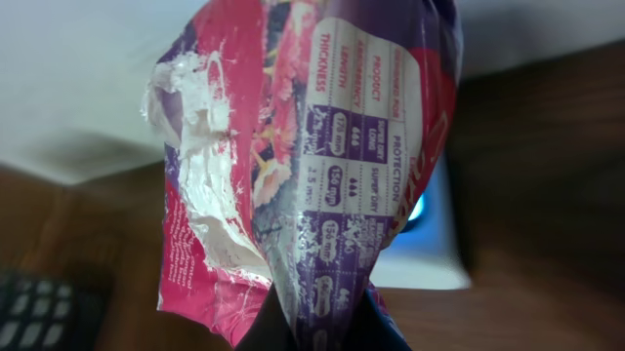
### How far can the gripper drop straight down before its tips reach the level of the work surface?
14.4 cm

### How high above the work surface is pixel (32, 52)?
20.1 cm

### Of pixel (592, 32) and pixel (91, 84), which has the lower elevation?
pixel (592, 32)

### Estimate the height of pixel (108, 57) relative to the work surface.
16.3 cm

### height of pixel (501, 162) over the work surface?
0.0 cm

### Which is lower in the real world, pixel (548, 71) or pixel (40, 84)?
pixel (548, 71)

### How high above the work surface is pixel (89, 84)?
15.3 cm

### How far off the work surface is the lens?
22.7 cm

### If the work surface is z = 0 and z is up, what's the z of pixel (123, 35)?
17.0 cm

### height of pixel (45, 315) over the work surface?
6.3 cm

